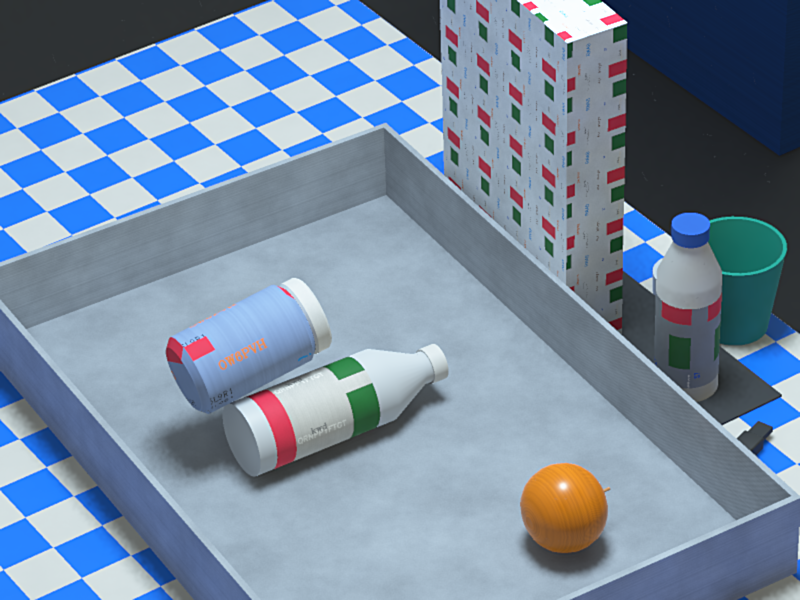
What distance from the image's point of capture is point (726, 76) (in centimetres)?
411.4

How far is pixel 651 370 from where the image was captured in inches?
102.07

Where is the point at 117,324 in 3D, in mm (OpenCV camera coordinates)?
(-237, 21, 2776)

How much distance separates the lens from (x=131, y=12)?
14.418ft

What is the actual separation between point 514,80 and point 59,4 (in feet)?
6.120

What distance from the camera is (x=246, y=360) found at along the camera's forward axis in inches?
101.27

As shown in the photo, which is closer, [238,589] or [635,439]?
[238,589]

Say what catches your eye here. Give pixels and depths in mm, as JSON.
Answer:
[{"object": "cup", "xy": [746, 275], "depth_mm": 2673}, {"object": "bottle", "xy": [327, 405], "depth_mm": 2599}]

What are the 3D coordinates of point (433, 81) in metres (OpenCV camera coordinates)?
(0.031, -0.203, 3.065)

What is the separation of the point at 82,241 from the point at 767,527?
2.142 ft

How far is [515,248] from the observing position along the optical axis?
272.9 cm

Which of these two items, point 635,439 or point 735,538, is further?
point 635,439

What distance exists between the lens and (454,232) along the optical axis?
2.820 metres

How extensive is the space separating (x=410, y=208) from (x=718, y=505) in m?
0.460

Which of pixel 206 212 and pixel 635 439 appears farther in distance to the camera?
pixel 206 212

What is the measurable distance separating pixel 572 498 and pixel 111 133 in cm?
72.1

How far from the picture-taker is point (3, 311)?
2.675 metres

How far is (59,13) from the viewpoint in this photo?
14.427ft
